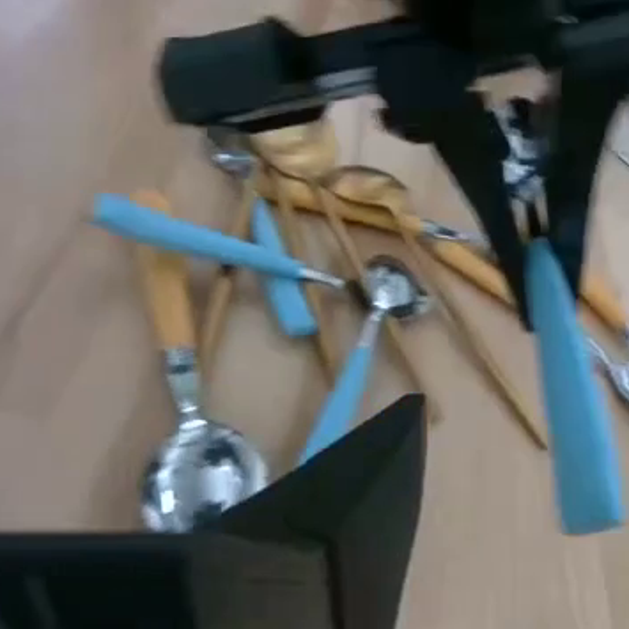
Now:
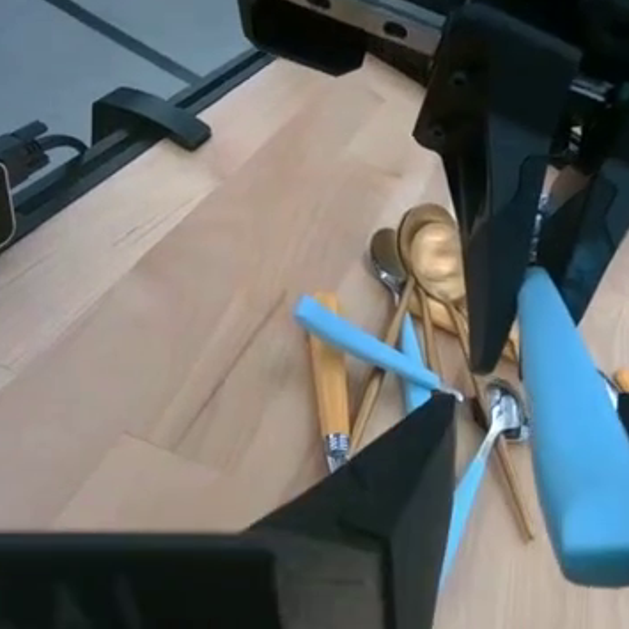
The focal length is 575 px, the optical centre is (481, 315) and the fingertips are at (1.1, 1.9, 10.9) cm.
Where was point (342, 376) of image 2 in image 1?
[181, 282]
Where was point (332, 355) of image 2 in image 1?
[167, 262]
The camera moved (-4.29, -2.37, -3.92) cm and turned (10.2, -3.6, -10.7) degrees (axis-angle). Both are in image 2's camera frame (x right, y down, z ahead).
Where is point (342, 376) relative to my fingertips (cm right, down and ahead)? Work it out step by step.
Match in image 1: (181, 282)
Lens distortion: small
With the camera's turn undone = (181, 282) rotated by (-10.2, 3.6, 10.7) degrees = (228, 333)
Disparity in x = 228 − 342 = -114 px
Pixels from centre = 228 − 481 = -253 px
Depth = (focal length × move right − pixels from centre × move ahead) ÷ disparity = (575 × (-4.29) − (-253) × (-3.92)) ÷ (-114) = (-2466.75 − 991.76) ÷ (-114) = -3458.51 ÷ (-114) = 30.3 cm
Right of the camera = (x − centre x) × depth ÷ focal length = (342 − 481) × 30.3 ÷ 575 = -7.3 cm
Down from the camera = (y − centre y) × depth ÷ focal length = (376 − 315) × 30.3 ÷ 575 = 3.2 cm
From the fingertips = (right, down, depth) − fingertips = (-7.3, 3.2, 30.3) − (1.1, 1.9, 10.9) = (-8.4, 1.3, 19.4) cm
Between the fingers? no
